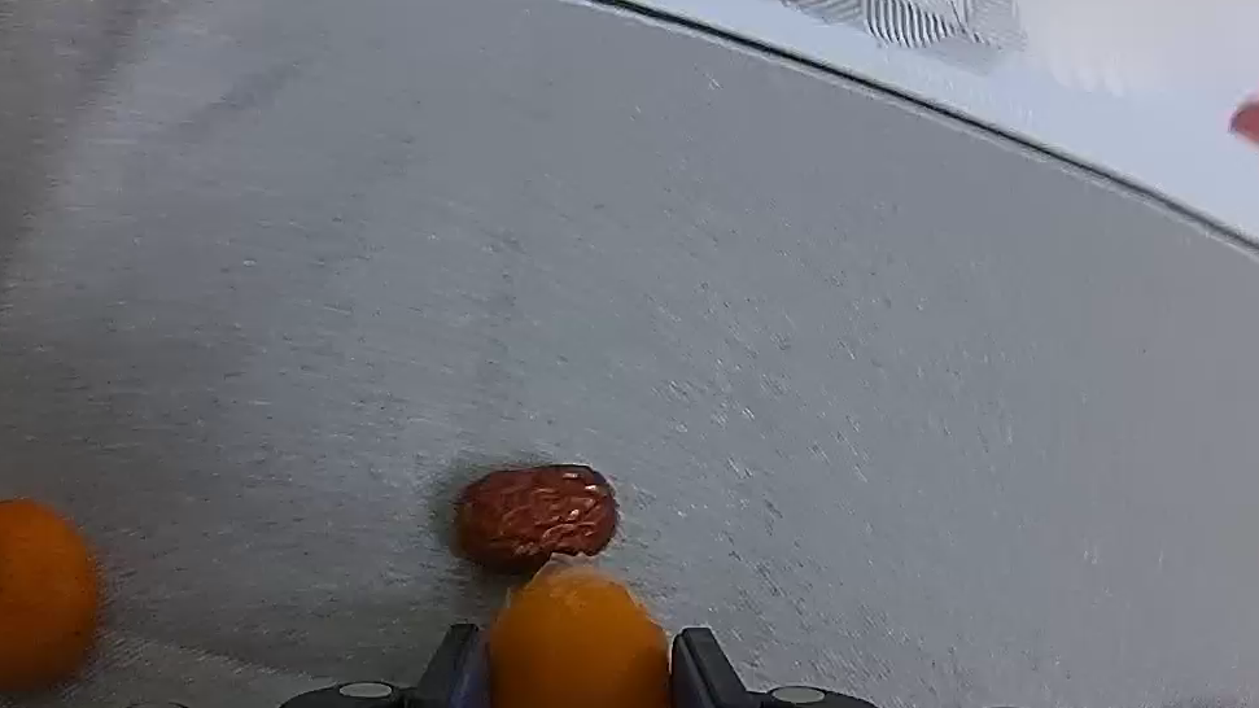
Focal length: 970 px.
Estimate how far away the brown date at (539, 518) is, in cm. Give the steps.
Physical size ≈ 3.5 cm
Edges: (451, 527), (619, 511)
Size in pixels = √((619 − 451)² + (527 − 511)²) = 169 px
Depth = focal length × physical size / size in pixels = 970 × 3.5 / 169 = 20.1 cm
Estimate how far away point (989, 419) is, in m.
0.252
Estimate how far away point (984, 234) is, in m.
0.278
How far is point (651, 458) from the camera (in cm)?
22.2
